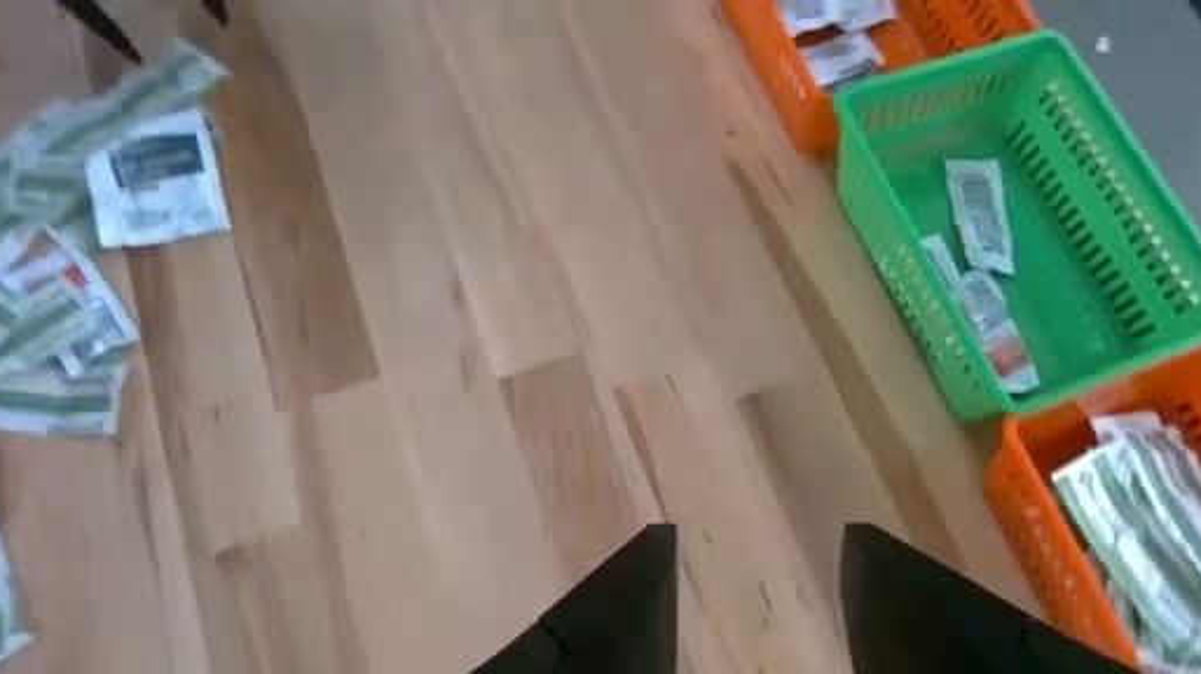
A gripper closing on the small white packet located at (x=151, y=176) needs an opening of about 5 centimetres.
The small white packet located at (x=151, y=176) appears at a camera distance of 34 centimetres.
